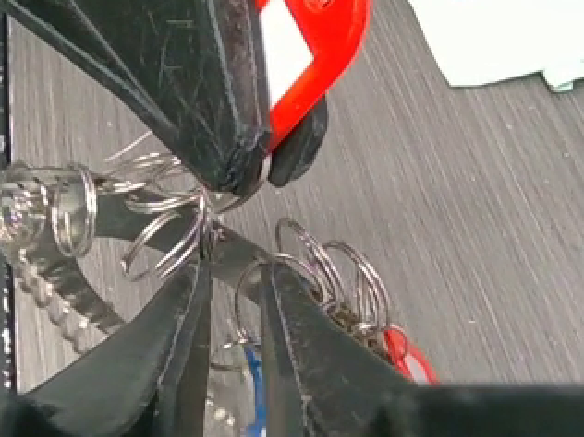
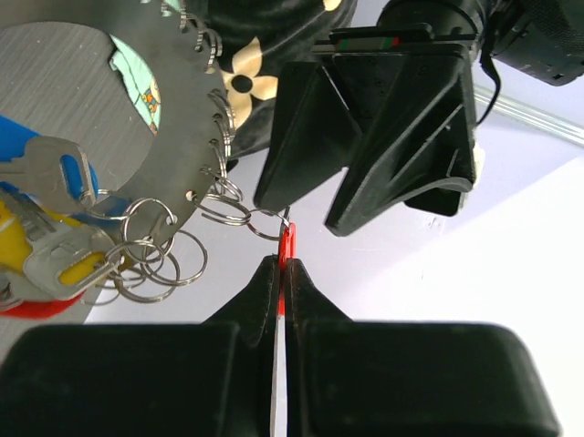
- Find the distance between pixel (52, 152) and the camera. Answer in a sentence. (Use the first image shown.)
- Pixel (52, 152) appears at a camera distance of 48.3 cm.
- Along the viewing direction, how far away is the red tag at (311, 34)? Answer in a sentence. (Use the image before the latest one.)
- Measured from the camera, the red tag at (311, 34) is 10.0 cm away.
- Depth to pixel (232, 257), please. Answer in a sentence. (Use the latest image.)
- The distance from the camera to pixel (232, 257) is 71.4 cm.
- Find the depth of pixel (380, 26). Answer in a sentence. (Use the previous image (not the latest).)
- The camera is separated from pixel (380, 26) by 55.6 cm.
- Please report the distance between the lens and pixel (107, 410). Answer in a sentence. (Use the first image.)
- The depth of pixel (107, 410) is 7.3 cm.
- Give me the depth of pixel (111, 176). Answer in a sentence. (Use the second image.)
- The distance between the lens and pixel (111, 176) is 51.8 cm.
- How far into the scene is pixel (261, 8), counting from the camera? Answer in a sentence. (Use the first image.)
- Pixel (261, 8) has a depth from the camera of 10.8 cm.
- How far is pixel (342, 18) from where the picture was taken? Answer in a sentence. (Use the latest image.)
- Measured from the camera, pixel (342, 18) is 55.4 cm away.
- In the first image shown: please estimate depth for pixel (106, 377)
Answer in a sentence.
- The camera's distance to pixel (106, 377) comes out to 8.5 cm.
